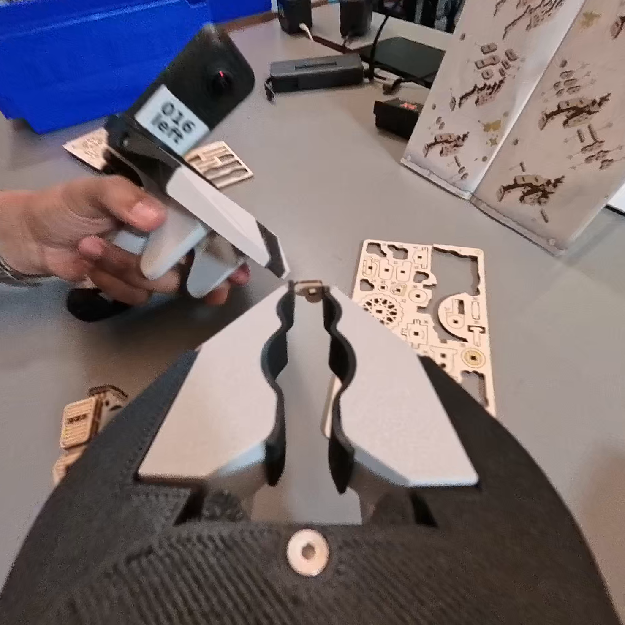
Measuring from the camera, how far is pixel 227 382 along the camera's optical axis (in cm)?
8.4

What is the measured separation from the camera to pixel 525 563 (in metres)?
0.052

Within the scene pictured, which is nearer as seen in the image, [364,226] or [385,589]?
[385,589]

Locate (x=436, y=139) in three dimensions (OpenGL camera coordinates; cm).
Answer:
(11.5, 16.0, -31.8)

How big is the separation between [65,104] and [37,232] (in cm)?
35.9

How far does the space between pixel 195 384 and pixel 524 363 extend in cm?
20.2

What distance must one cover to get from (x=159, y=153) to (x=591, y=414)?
0.265 meters

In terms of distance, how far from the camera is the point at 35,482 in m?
0.186

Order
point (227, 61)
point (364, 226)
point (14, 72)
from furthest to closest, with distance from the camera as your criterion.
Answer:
point (14, 72) > point (364, 226) > point (227, 61)

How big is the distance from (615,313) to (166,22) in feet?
1.884

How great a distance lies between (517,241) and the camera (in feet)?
0.896

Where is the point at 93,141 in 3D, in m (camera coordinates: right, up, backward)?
(-0.268, 0.209, -0.417)

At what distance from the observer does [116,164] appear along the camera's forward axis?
241 millimetres

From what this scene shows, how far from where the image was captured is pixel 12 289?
0.917 ft

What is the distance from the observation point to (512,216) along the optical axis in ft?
0.910

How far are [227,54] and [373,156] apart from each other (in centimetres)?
18.8

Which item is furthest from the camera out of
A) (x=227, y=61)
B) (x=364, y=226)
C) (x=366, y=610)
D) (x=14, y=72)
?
(x=14, y=72)

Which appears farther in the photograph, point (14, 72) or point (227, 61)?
point (14, 72)

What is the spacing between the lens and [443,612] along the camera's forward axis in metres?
0.044

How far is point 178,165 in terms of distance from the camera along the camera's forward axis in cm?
16.4

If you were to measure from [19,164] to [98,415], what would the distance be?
1.376 ft

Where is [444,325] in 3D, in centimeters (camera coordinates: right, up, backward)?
(8.8, -0.9, -22.6)

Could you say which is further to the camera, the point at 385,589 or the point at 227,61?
the point at 227,61
